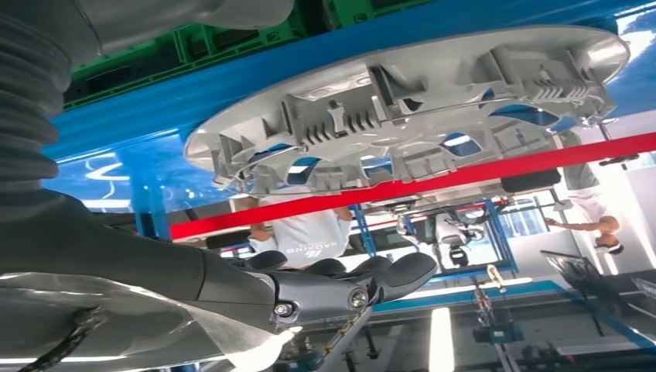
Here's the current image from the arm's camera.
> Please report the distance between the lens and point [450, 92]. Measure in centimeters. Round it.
around 19cm
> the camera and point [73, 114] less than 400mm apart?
yep
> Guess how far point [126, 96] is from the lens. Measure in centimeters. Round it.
around 19cm
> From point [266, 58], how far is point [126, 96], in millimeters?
around 84mm
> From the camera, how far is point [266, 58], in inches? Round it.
around 7in
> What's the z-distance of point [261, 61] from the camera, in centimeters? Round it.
around 18cm
